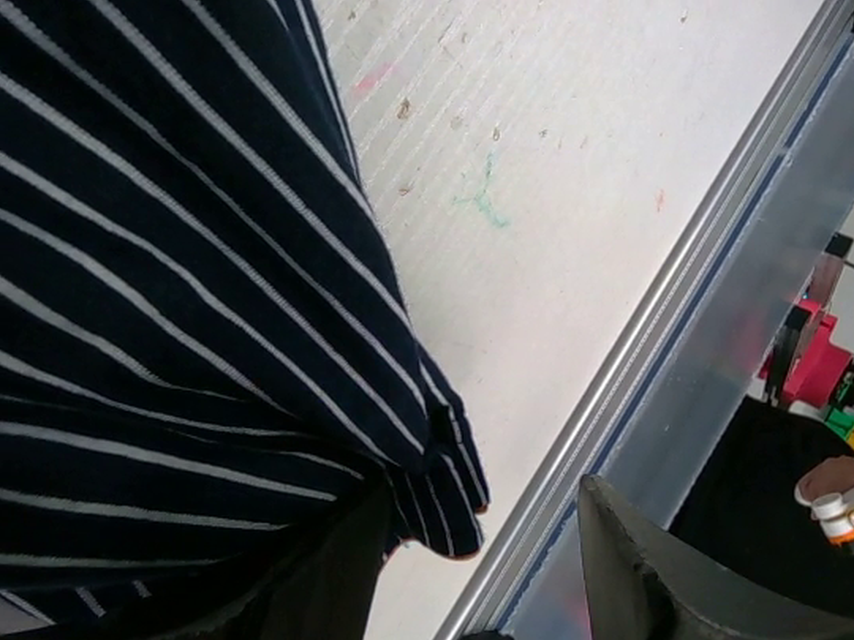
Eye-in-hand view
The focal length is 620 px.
Operator: How close are the fingertips to the striped cloth at [211, 362], distance-wise?
Robot: about 77 mm
